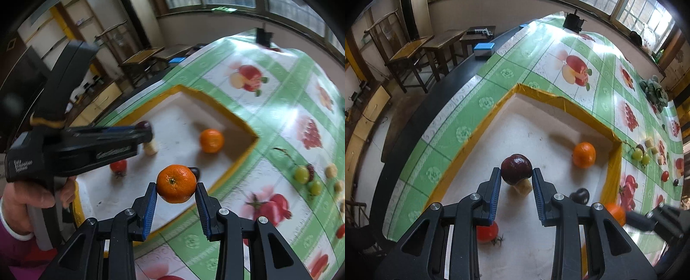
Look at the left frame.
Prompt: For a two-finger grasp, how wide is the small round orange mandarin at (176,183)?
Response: 35 mm.

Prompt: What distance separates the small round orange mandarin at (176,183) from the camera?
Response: 108 mm.

